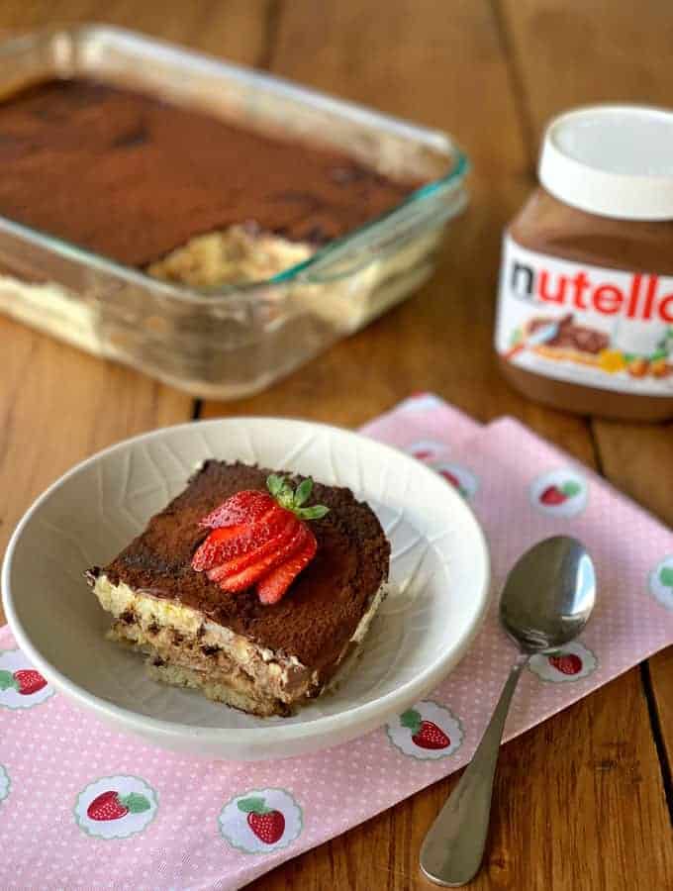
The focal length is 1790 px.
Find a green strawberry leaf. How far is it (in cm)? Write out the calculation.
Pixel: (295, 497)
Endpoints: (267, 478), (323, 516)
Apparent size = √((323 - 267)² + (516 - 478)²) = 68 px
Actual size ≈ 2.4 cm
Distance from the camera = focal length × actual size / apparent size = 1790 × 2.4 / 68 = 63.2 cm
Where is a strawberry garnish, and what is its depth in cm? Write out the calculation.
Pixel: (259, 539)
Endpoints: (210, 579), (312, 488)
Apparent size = √((312 - 210)² + (579 - 488)²) = 137 px
Actual size ≈ 4.8 cm
Distance from the camera = focal length × actual size / apparent size = 1790 × 4.8 / 137 = 62.7 cm
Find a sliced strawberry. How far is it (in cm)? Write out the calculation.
Pixel: (256, 551)
Endpoints: (211, 580), (298, 526)
Apparent size = √((298 - 211)² + (580 - 526)²) = 102 px
Actual size ≈ 3.6 cm
Distance from the camera = focal length × actual size / apparent size = 1790 × 3.6 / 102 = 63.2 cm
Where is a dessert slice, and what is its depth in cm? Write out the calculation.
Pixel: (247, 586)
Endpoints: (111, 613), (387, 559)
Apparent size = √((387 - 111)² + (613 - 559)²) = 281 px
Actual size ≈ 9.9 cm
Distance from the camera = focal length × actual size / apparent size = 1790 × 9.9 / 281 = 63.1 cm
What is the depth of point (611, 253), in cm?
74.6
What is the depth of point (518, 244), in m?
0.77
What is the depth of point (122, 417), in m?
0.79
